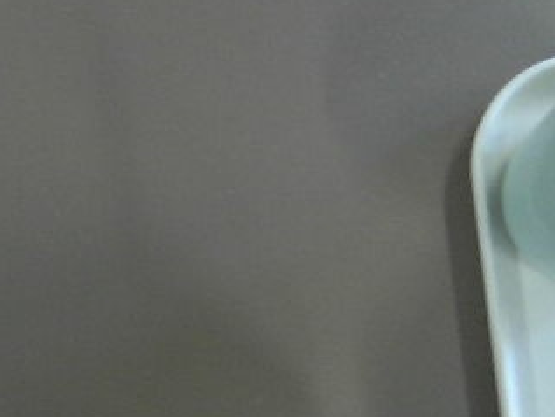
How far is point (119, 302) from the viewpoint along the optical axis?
266 mm

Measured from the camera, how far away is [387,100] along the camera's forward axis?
27.9 cm

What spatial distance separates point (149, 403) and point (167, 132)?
0.09 metres

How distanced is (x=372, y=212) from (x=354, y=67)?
49mm

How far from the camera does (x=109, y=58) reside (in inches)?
10.84

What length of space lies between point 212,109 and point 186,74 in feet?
0.05

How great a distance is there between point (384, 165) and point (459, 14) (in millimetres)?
57

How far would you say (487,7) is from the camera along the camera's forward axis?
0.28m

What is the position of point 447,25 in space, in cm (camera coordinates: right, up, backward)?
(5.7, 6.1, -28.3)

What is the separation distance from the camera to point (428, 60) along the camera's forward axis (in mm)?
281

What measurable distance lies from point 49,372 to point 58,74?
99 millimetres

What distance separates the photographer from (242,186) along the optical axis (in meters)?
0.27

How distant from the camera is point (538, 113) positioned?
0.912ft

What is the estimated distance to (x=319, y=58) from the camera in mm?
279

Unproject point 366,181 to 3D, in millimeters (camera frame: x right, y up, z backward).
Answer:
(30, 9, -275)

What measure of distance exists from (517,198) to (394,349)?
6.2 cm

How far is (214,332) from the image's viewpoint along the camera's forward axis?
0.27m

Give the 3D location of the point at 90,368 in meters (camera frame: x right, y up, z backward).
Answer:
(-0.062, -0.053, -0.263)
